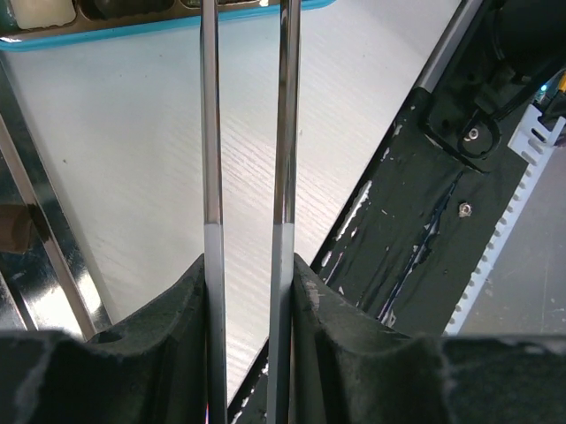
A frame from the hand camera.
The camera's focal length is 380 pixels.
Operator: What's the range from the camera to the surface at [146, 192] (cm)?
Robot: Looks like 22.1 cm.
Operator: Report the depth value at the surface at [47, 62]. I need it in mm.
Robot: I'd say 199 mm.
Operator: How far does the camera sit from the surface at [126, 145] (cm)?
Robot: Around 21.6 cm.
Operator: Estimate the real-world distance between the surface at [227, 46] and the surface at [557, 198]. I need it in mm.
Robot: Roughly 286 mm in a straight line.
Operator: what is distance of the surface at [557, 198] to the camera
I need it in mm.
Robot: 324 mm.
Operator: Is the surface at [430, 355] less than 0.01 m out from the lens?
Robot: No
